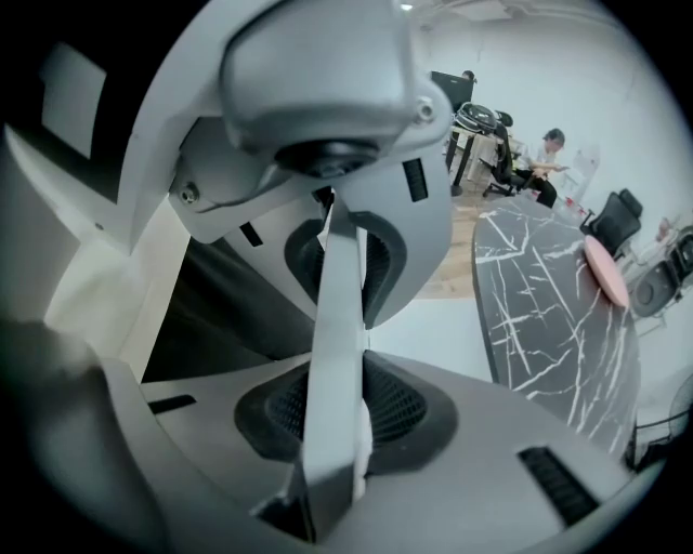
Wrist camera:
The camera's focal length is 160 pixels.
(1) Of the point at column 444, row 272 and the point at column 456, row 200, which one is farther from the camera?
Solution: The point at column 456, row 200.
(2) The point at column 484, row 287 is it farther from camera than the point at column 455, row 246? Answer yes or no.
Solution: No.
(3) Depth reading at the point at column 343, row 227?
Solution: Approximately 0.092 m.
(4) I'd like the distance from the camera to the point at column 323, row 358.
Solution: Approximately 0.063 m.
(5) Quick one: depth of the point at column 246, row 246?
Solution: Approximately 0.083 m.
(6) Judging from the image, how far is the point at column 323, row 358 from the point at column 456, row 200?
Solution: Approximately 2.037 m.
